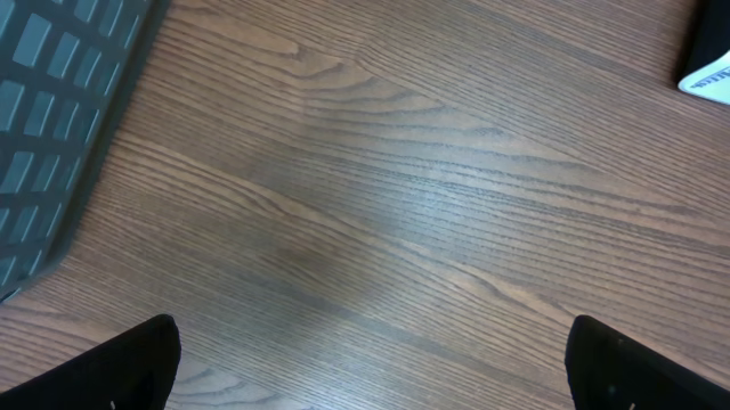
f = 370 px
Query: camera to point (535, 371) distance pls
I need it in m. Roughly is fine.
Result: Maybe 0.32 meters.
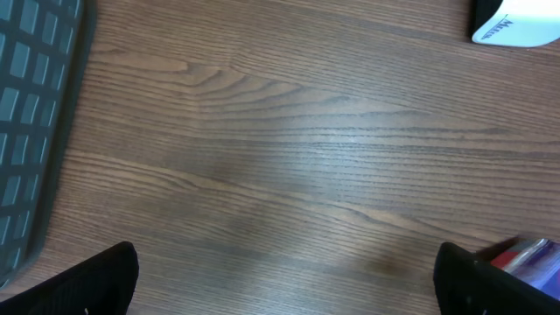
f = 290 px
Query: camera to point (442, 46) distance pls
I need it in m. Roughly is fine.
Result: Maybe 0.32 meters.
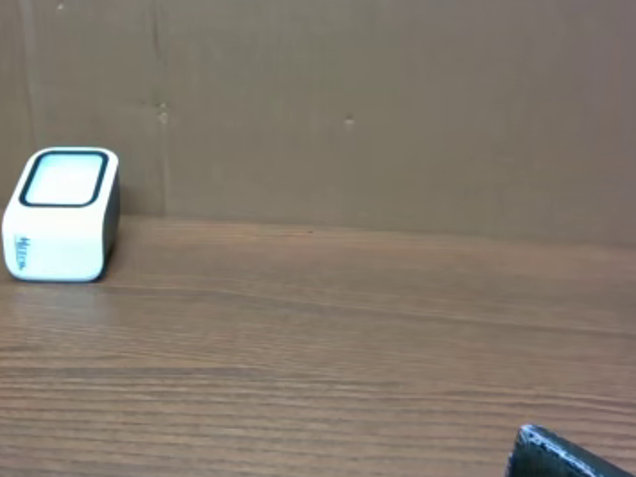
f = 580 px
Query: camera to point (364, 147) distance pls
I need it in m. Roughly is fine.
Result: Maybe 0.60 meters.
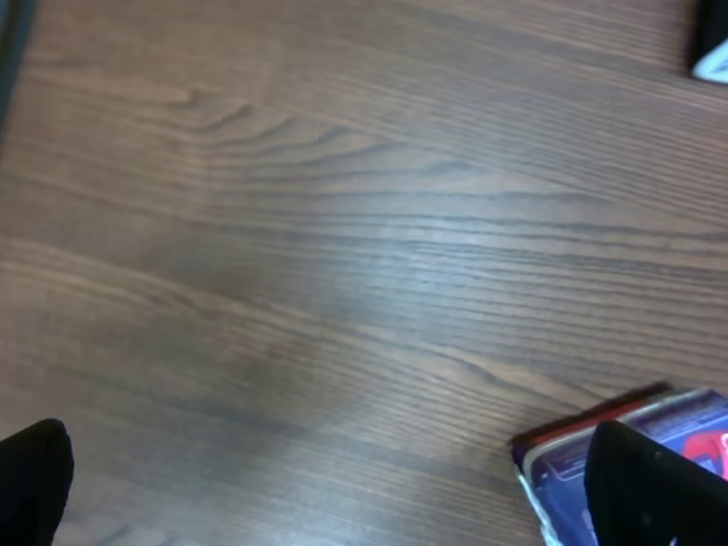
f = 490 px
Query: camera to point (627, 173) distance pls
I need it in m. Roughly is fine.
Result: Maybe 0.33 meters.
